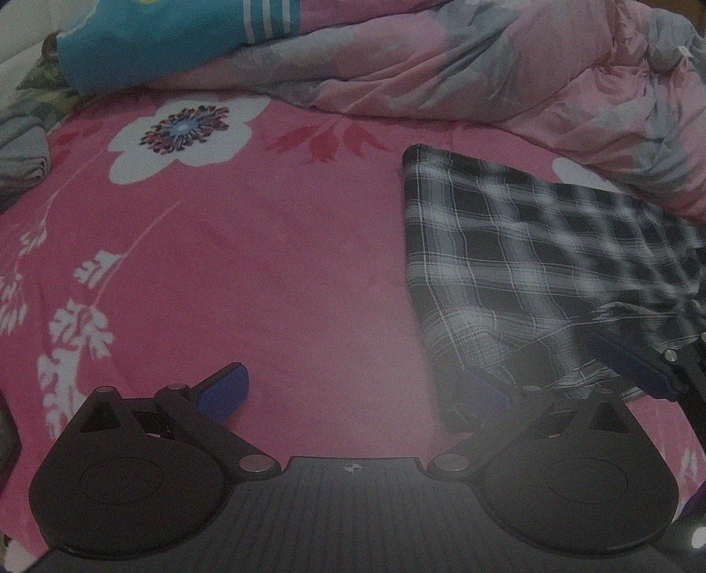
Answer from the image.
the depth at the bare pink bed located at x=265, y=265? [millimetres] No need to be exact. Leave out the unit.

213

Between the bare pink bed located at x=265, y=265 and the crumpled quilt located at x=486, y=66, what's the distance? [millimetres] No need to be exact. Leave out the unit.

366

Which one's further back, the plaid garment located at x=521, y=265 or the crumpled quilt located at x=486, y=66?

crumpled quilt

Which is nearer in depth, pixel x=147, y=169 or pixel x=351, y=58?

pixel x=147, y=169

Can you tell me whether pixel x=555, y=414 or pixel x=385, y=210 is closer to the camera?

pixel x=555, y=414

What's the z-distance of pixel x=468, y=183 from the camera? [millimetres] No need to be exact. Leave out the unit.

284

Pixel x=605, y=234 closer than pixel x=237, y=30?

Yes

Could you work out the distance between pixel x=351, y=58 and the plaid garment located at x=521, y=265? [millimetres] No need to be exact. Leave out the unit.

336

